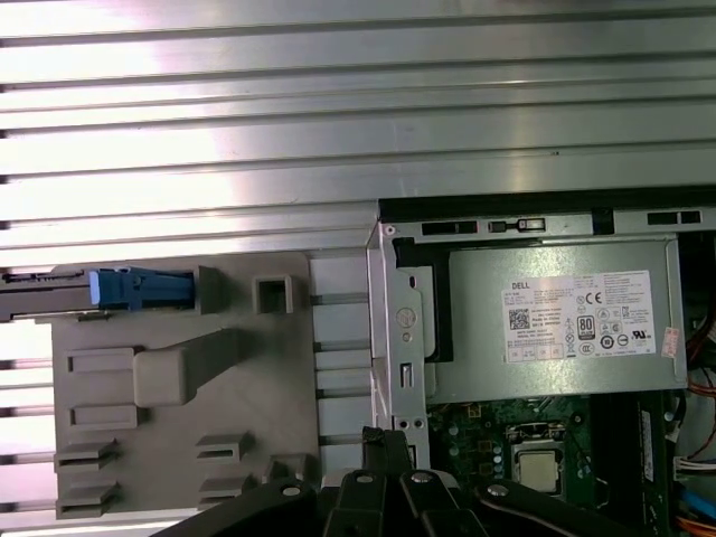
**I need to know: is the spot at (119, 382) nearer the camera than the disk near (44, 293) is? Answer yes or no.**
No.

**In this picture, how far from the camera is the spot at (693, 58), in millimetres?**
Maybe 392 millimetres.

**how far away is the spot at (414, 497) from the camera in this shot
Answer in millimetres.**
Maybe 104 millimetres.

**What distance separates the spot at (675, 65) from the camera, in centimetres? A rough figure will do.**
About 39 centimetres.

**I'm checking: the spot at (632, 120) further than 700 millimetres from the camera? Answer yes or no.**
No.

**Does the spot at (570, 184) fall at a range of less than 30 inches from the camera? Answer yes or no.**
Yes.

